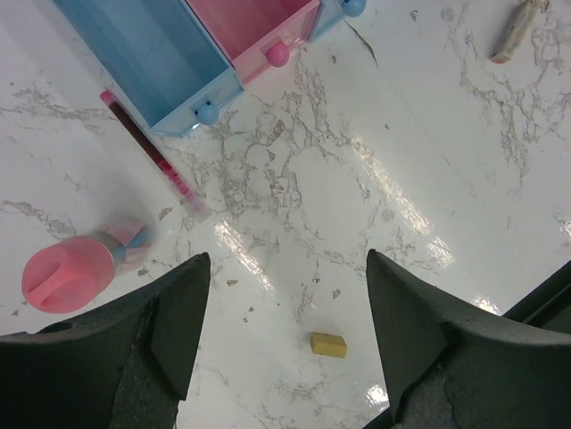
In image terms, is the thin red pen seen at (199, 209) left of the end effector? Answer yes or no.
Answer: Yes.
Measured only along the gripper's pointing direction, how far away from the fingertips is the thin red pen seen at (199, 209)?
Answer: 12.8 centimeters ahead.
